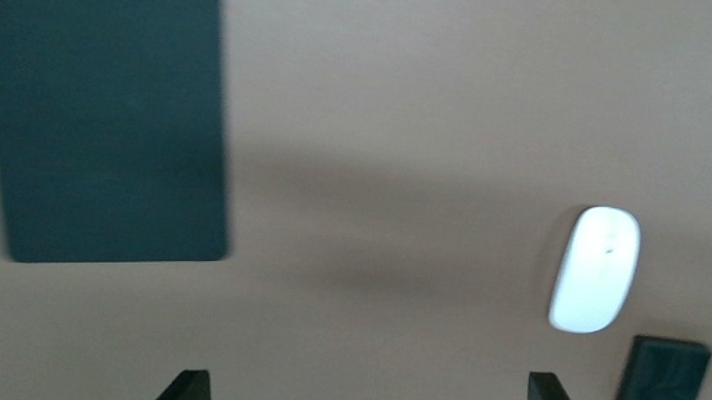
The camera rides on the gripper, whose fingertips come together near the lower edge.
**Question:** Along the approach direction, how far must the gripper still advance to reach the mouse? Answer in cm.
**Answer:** 27

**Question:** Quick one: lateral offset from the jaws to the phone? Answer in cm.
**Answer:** right 25

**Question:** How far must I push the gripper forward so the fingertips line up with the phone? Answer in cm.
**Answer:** 31

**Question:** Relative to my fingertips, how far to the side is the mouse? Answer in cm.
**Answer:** right 17

